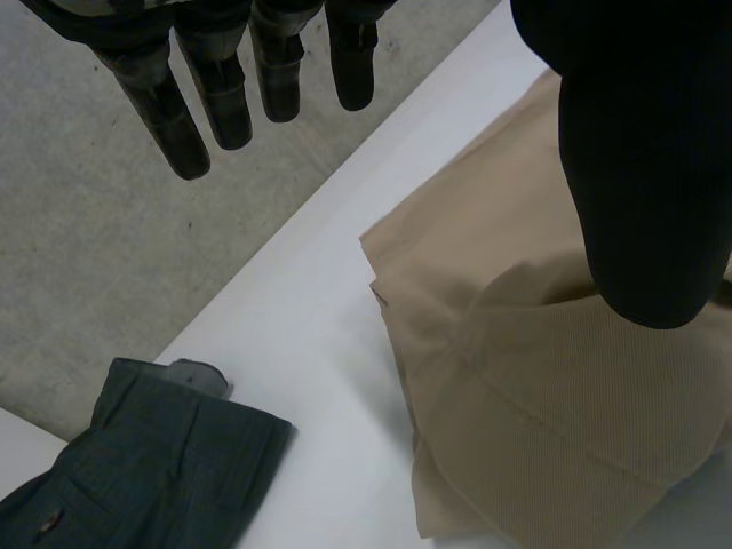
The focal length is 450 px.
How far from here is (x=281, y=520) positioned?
24.0 centimetres

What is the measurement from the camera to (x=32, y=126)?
1.855 ft

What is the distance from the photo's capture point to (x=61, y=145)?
581 mm

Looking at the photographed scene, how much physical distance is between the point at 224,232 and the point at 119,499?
449 millimetres

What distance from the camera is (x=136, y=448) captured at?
325mm

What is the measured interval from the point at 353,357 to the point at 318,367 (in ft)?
0.116

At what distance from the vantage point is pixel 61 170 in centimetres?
58.8

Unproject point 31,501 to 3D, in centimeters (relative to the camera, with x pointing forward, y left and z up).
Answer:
(34.6, 26.0, -17.3)

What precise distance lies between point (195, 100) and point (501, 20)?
463mm

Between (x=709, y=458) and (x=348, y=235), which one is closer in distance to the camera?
(x=709, y=458)

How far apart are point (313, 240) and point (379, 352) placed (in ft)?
0.911

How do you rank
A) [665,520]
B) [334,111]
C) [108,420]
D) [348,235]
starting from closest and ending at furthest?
[665,520] < [108,420] < [348,235] < [334,111]

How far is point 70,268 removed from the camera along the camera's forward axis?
61.8cm

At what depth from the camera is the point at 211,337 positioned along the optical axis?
556 mm

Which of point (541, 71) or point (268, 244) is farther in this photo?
point (268, 244)

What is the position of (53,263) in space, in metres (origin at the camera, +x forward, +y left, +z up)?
(0.609, 0.430, 0.020)

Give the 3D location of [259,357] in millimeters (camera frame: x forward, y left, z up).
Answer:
(409, 98, -72)

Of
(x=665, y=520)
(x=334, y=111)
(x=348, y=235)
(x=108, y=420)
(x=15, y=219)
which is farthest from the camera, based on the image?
(x=334, y=111)

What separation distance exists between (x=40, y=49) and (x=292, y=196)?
361 millimetres

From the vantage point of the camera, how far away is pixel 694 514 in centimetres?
12.6

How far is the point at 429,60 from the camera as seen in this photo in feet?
2.430

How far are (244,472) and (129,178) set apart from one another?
0.513m

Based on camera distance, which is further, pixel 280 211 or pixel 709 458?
pixel 280 211
